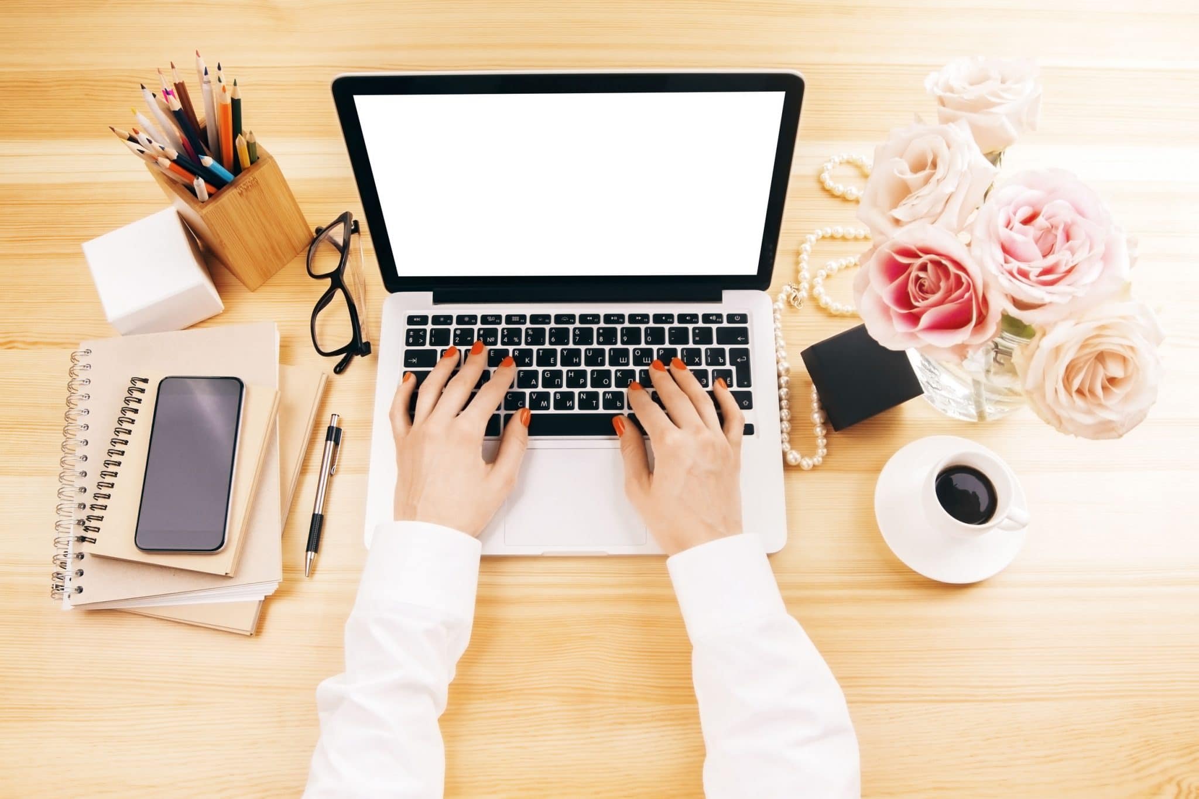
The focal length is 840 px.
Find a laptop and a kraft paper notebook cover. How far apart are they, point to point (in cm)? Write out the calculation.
Laptop: at (578, 266), depth ~ 65.9 cm
Kraft paper notebook cover: at (97, 487), depth ~ 62.5 cm
Difference across the image ~ 39.6 cm
Depth difference = 65.9 - 62.5 = 3.4 cm
Straight-line distance = sqrt(difference across the image**2 + depth difference**2) = sqrt(39.6**2 + 3.4**2) = 39.7 cm
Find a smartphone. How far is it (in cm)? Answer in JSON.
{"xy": [189, 465], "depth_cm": 62.6}
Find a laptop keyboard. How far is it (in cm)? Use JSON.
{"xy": [584, 358], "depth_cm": 66.4}
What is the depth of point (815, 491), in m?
0.648
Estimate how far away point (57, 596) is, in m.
0.617
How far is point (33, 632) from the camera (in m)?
0.615
